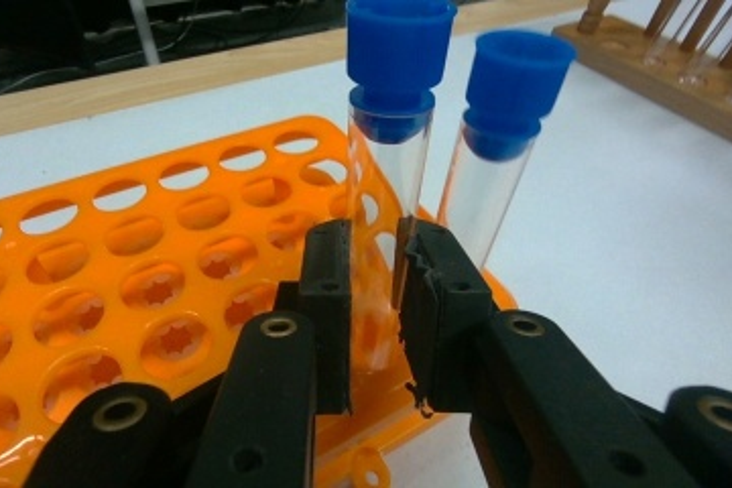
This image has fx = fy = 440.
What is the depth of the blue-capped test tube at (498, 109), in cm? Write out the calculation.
Physical size ≈ 3.7 cm
Endpoints: (448, 227), (532, 33)
Apparent size = sqrt((532 - 448)^2 + (227 - 33)^2) = 211 px
Distance = focal length * physical size / apparent size = 440 * 3.7 / 211 = 7.7 cm
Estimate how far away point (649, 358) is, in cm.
16.6
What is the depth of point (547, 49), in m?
0.073
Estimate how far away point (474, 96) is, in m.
0.079
